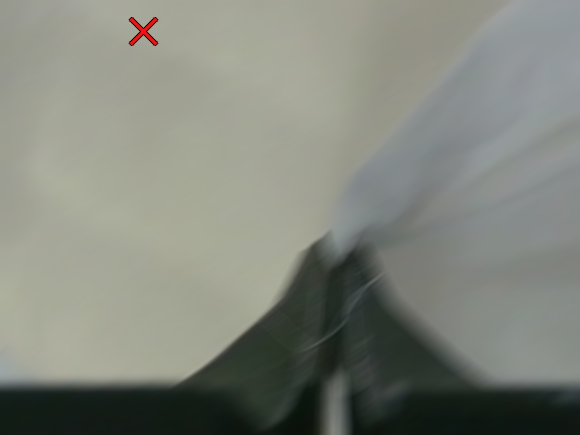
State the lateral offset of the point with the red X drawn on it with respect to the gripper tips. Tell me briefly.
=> My estimate is 6.3 centimeters left.
